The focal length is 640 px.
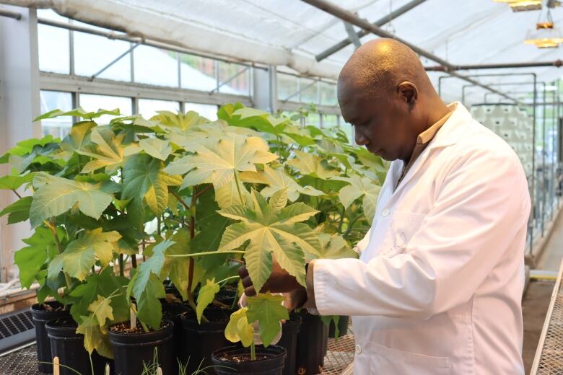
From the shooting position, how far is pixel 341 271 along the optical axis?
1155 mm

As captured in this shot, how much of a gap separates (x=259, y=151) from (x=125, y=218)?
0.42 m

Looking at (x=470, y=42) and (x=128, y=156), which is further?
(x=470, y=42)

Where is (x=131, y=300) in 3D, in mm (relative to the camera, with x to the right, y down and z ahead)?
(-433, 327, 1859)

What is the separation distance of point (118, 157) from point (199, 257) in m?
0.39

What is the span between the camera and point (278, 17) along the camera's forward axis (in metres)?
5.46

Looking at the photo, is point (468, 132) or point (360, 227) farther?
point (360, 227)

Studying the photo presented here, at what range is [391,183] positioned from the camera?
147 cm

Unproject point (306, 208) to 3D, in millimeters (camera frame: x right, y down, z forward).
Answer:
(53, 44, 1378)

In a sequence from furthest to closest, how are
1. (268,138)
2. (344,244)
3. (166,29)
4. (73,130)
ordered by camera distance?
(166,29) → (268,138) → (73,130) → (344,244)

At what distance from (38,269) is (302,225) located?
1005 millimetres

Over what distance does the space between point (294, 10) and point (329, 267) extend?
15.4ft

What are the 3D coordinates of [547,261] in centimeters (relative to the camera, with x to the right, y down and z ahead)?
(321, 89, 777)

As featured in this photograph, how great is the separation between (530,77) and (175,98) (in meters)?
12.6

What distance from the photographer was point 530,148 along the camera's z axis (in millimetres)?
8250

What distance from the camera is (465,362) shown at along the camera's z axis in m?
1.21

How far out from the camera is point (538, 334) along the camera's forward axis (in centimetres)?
474

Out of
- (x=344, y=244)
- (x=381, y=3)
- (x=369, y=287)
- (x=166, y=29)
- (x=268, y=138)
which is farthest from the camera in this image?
(x=381, y=3)

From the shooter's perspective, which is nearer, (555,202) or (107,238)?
(107,238)

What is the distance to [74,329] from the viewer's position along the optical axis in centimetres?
175

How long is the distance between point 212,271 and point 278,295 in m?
0.39

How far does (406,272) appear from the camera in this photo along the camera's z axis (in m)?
1.09

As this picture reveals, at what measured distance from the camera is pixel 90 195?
5.32 feet
